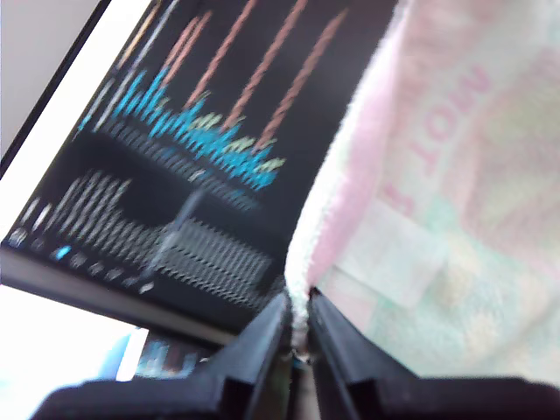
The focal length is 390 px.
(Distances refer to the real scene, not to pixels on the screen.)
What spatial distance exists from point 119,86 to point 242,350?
0.858 ft

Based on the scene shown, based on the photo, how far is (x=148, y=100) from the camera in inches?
11.78

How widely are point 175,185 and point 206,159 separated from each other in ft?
0.105

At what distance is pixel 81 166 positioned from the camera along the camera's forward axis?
0.293 metres

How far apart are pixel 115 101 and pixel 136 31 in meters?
0.053

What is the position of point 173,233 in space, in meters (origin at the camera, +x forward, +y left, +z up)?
(0.329, 0.094, -0.015)

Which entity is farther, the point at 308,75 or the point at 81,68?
the point at 308,75

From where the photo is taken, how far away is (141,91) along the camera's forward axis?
29.6cm

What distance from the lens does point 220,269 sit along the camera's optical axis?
13.90 inches

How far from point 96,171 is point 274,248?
0.162 meters

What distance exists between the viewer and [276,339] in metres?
0.096

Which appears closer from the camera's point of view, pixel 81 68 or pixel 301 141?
pixel 81 68

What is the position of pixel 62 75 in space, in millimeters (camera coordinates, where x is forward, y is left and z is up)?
(275, 155, 96)

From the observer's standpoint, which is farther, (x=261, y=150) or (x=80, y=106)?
(x=261, y=150)

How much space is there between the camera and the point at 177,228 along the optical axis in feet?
1.080

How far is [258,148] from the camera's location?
0.340m

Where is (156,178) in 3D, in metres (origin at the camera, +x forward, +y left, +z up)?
(0.313, 0.103, 0.028)

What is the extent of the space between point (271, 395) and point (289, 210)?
0.278 meters

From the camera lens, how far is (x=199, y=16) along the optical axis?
0.301 meters

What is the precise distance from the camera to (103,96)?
0.289 meters

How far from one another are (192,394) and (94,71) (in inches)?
11.39
